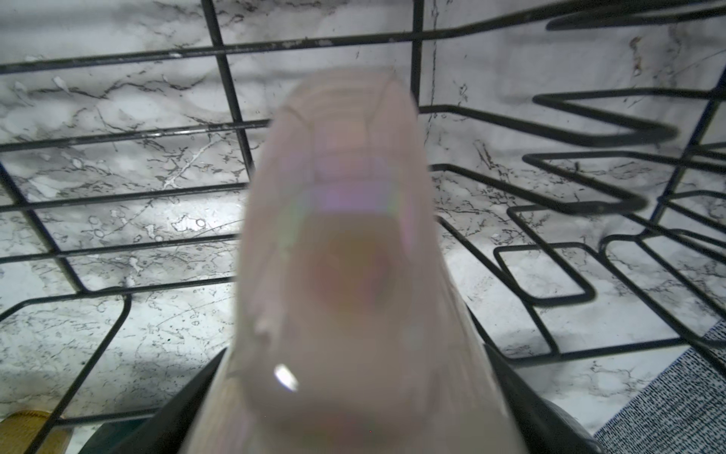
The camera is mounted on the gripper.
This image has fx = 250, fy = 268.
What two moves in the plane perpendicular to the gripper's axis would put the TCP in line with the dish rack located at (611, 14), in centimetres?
You'd move 12.7 cm to the right and 11.4 cm up.
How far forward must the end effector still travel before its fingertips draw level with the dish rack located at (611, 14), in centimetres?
Around 8.6 cm to go.
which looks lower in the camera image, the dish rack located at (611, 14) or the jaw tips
The jaw tips are lower in the camera image.
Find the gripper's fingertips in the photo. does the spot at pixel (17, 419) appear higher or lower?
The spot at pixel (17, 419) is lower in the photo.
